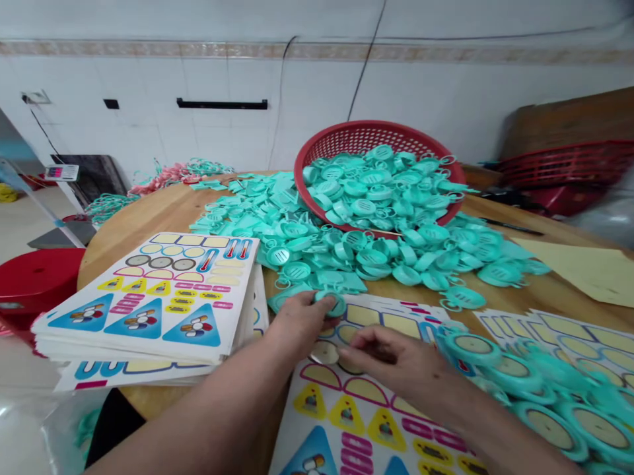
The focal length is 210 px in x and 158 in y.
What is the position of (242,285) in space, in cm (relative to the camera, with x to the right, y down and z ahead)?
(-10.5, 9.0, 27.4)

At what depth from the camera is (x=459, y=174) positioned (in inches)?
23.47

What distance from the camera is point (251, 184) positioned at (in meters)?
0.725

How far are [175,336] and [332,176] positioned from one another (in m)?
0.477

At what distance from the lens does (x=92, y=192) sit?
47.72 inches

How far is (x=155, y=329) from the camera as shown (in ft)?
0.597

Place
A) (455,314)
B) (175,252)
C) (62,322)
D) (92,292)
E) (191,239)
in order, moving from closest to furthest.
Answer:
(62,322), (92,292), (175,252), (191,239), (455,314)

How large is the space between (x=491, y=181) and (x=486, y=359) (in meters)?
1.826

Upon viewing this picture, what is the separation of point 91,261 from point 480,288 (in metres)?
0.742

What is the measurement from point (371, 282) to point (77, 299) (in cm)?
46.0

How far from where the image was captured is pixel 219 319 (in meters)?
0.219

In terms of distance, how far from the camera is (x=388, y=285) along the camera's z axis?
430 mm

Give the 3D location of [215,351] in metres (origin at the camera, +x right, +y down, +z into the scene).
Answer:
(-0.100, 0.155, 0.186)

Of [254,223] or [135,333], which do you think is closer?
[135,333]

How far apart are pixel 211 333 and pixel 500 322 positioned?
427 millimetres

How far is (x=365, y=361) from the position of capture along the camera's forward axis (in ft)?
0.711

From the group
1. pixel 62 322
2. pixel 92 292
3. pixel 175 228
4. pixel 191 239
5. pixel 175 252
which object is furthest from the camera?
pixel 175 228

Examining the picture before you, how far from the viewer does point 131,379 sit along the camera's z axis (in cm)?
15.7

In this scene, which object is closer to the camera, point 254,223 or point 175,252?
point 175,252

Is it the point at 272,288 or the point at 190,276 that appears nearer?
the point at 190,276

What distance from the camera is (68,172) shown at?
101.8 centimetres

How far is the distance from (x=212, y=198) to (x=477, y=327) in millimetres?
744

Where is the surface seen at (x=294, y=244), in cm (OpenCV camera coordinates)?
(-4.5, 1.7, 39.3)
